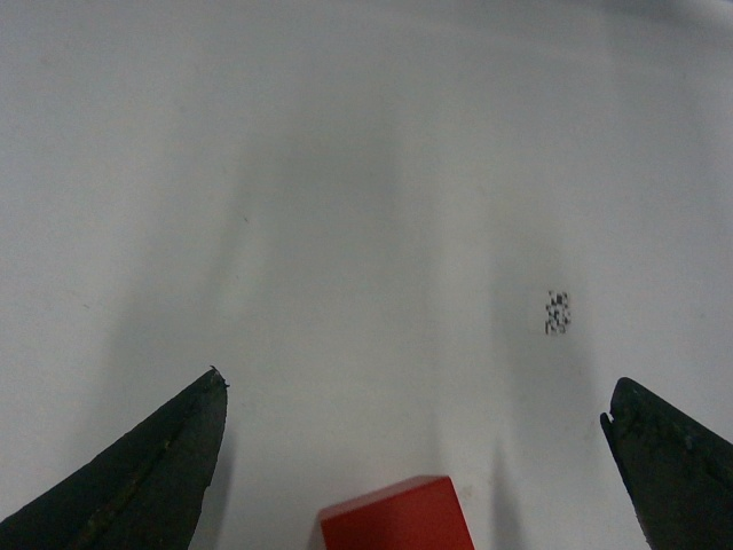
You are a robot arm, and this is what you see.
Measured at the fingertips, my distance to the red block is 1.7 inches.
